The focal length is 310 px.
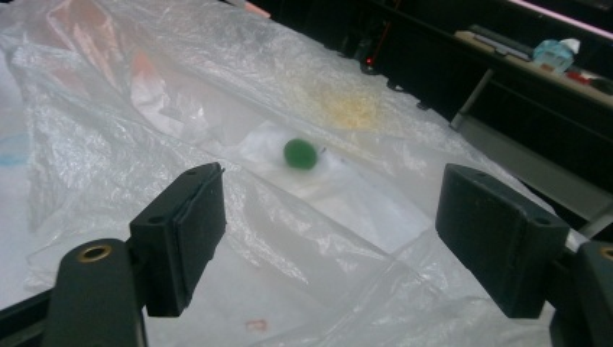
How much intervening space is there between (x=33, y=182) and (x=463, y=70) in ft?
5.65

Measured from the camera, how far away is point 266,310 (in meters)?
0.23

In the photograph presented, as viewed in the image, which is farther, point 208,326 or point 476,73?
point 476,73

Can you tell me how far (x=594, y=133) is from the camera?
1321mm

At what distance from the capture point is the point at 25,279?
198 millimetres

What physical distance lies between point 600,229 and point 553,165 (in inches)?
12.49

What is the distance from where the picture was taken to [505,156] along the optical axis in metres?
1.54

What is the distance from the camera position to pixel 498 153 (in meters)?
1.56

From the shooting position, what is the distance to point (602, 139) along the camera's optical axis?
131.7 cm

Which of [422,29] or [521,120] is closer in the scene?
[422,29]

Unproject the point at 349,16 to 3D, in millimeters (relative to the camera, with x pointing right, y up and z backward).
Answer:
(220, 793, -1569)

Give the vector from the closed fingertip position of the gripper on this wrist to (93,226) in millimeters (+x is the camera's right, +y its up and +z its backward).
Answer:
(-170, -31, -123)

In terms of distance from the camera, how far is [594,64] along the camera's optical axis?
1393 mm

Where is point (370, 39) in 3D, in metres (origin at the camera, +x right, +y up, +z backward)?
(0.407, 0.838, -1.946)

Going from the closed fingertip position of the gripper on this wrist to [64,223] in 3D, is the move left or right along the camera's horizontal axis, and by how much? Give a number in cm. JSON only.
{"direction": "left", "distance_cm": 18.9}

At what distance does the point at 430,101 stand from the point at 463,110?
230mm

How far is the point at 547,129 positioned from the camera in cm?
141.6

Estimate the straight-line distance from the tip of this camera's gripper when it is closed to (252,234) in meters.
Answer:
0.17

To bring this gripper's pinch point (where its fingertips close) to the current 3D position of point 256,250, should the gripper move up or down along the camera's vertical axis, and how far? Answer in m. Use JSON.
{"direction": "down", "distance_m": 0.055}

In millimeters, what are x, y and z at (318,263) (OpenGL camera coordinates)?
(11, -76, -265)

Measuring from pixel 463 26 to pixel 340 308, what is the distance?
6.425 feet

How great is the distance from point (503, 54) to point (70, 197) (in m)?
1.22

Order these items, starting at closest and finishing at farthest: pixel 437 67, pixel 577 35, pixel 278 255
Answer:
pixel 278 255
pixel 577 35
pixel 437 67

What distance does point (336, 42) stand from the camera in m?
1.64

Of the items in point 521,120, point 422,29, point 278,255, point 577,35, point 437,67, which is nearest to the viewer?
point 278,255

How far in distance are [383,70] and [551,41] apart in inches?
38.46
